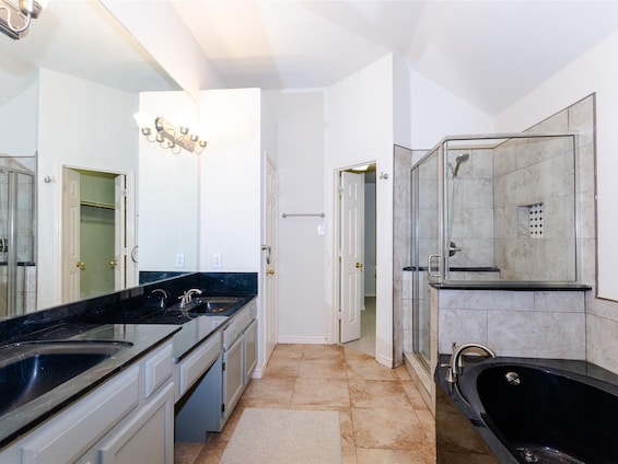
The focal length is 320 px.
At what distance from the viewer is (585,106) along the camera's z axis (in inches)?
81.2

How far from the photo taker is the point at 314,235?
3.68 meters

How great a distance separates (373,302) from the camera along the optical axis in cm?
587

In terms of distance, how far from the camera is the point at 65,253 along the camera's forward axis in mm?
1407

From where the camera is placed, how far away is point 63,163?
1373 millimetres

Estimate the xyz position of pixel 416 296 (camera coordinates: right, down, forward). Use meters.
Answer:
(1.00, 0.60, 3.00)

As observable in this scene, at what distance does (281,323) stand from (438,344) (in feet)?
6.61

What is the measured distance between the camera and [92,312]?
156 centimetres

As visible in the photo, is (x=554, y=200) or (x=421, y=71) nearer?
(x=554, y=200)

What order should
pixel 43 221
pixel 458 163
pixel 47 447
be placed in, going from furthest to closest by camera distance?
pixel 458 163
pixel 43 221
pixel 47 447

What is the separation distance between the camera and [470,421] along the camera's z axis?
1336 millimetres

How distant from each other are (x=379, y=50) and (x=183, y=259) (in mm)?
2622

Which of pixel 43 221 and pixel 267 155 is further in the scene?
pixel 267 155

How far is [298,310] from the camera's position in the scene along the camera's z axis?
12.1ft

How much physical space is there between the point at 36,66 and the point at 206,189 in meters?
1.63

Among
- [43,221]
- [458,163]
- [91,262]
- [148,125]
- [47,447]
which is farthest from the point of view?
[458,163]

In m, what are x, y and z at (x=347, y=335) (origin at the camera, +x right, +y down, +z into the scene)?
(0.45, 1.22, 3.76)

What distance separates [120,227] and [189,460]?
141 centimetres

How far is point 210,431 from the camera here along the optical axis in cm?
192

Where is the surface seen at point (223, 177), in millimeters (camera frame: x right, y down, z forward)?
(-778, -492, 2835)

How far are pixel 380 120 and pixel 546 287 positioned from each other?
197cm

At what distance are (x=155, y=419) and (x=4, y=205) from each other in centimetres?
100

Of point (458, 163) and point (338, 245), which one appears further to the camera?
point (338, 245)
